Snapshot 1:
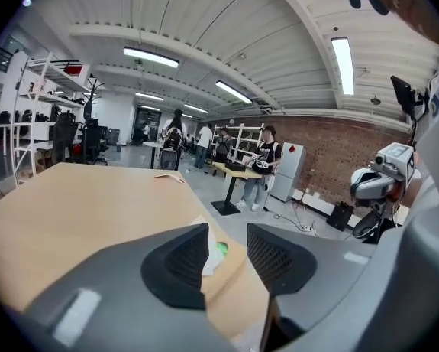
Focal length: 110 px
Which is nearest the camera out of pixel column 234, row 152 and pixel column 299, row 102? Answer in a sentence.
Looking at pixel column 234, row 152 and pixel column 299, row 102, the camera sits closer to pixel column 299, row 102.
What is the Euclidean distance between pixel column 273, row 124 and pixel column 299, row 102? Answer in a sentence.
As the crow flies, pixel column 273, row 124 to pixel column 299, row 102 is 1.12 m.
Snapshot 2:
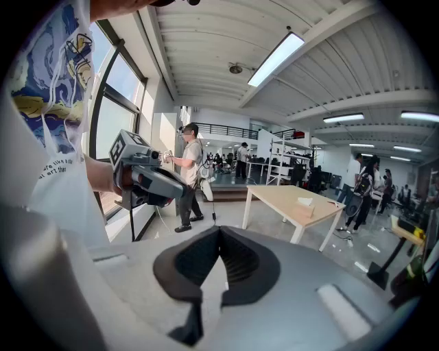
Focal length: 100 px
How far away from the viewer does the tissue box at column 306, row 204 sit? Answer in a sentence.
The estimated depth of the tissue box at column 306, row 204 from the camera is 0.70 m.
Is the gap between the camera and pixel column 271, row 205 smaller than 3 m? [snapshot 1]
Yes.
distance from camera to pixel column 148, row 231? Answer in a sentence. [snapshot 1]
The depth of pixel column 148, row 231 is 0.33 m.
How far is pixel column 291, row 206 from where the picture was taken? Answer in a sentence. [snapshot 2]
The scene depth at pixel column 291, row 206 is 0.87 m.
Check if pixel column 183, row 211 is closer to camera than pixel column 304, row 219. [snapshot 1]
Yes.
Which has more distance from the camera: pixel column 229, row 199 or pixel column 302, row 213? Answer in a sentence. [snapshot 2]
Of pixel column 302, row 213 and pixel column 229, row 199, the camera is farther from pixel column 229, row 199.
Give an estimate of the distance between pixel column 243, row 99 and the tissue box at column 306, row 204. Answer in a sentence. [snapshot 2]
The distance of pixel column 243, row 99 from the tissue box at column 306, row 204 is about 2.82 m.
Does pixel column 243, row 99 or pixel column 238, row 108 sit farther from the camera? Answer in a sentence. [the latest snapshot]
Checking pixel column 243, row 99 against pixel column 238, row 108, the farther from the camera turns out to be pixel column 238, row 108.
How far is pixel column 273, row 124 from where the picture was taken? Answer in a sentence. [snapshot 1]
The camera is separated from pixel column 273, row 124 by 3.47 m.
